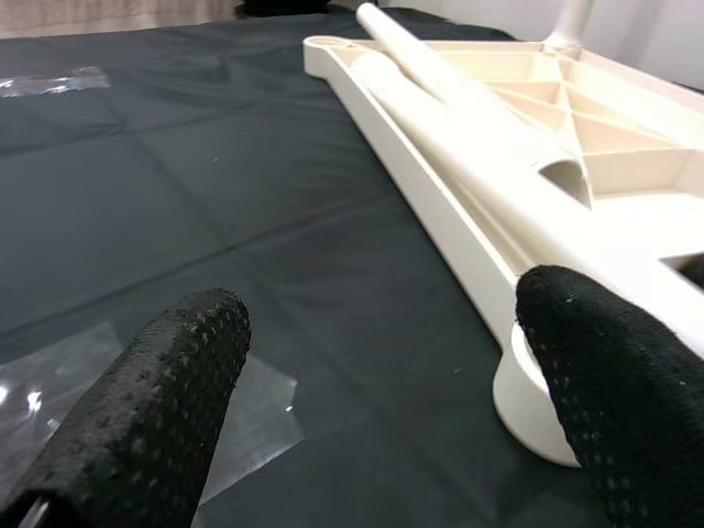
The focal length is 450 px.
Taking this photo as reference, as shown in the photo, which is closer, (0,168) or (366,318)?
(366,318)

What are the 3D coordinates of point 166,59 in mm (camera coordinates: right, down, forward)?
(-209, -226, 495)

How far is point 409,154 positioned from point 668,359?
0.252m

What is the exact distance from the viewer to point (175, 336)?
73 mm

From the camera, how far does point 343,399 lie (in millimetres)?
185

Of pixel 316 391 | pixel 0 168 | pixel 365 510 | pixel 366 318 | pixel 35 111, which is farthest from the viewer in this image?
pixel 35 111

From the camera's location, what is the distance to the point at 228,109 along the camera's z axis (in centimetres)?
40.0

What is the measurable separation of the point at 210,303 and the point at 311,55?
18.64 inches

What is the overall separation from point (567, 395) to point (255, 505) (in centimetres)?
11.5

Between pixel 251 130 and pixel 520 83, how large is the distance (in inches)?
10.17

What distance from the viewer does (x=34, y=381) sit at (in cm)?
17.6

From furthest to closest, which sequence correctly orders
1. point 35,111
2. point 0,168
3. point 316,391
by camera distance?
point 35,111 → point 0,168 → point 316,391

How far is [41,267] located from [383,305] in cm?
17.4

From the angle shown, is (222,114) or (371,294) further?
(222,114)

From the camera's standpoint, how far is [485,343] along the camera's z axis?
0.216 meters

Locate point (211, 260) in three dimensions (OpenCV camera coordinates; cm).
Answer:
(-7.8, -0.1, 24.3)

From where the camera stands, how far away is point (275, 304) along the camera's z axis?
8.76 inches

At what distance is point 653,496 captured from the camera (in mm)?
61

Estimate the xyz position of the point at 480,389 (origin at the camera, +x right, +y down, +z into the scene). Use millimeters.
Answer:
(54, 55, 194)

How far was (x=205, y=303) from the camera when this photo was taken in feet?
0.283

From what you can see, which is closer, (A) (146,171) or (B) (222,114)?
(A) (146,171)

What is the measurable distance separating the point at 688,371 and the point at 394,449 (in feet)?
0.414

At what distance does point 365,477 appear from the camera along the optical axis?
0.526 feet
